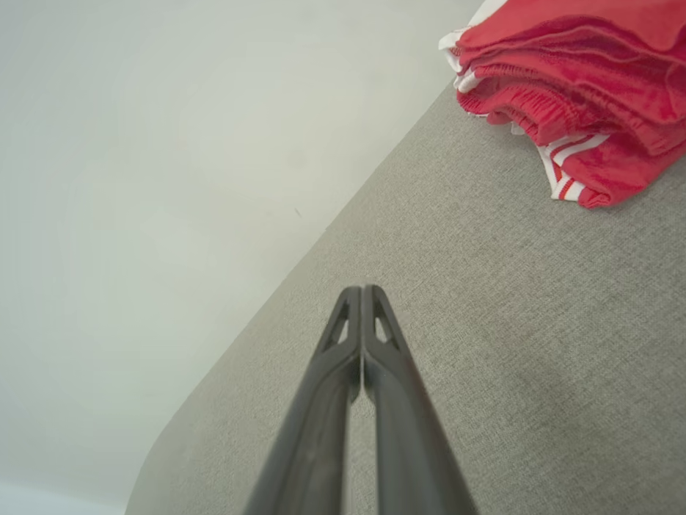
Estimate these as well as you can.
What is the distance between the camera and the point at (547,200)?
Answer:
20.5 cm or so.
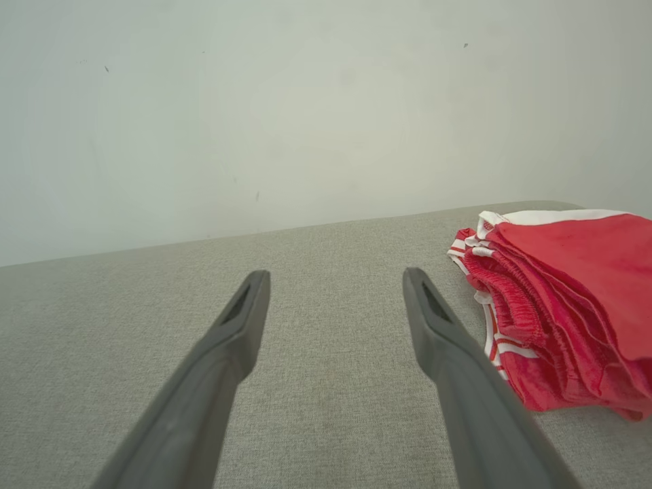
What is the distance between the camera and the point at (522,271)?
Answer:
20.1 cm or so.
